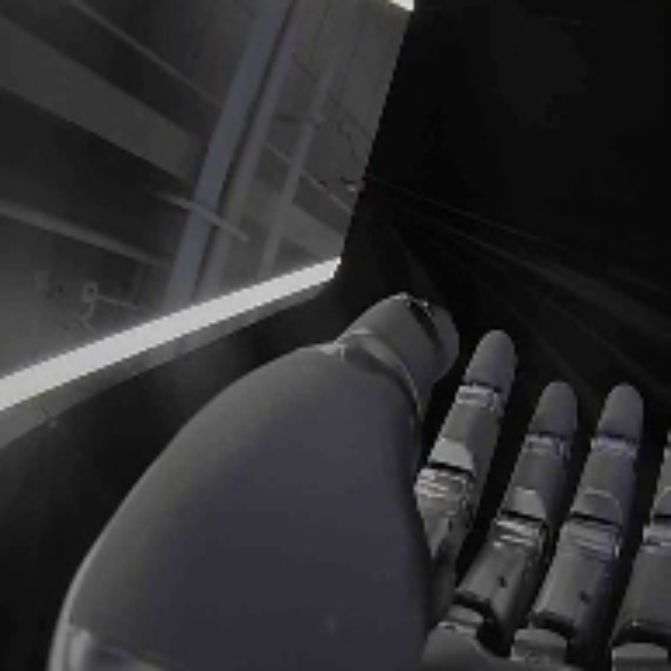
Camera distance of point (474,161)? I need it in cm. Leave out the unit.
137.5
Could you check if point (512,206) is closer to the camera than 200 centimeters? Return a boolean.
True
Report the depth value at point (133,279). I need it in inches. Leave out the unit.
97.2
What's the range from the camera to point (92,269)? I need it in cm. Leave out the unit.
224.8
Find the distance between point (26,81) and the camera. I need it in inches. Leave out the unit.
65.6
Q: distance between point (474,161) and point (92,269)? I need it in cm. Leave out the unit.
188.3
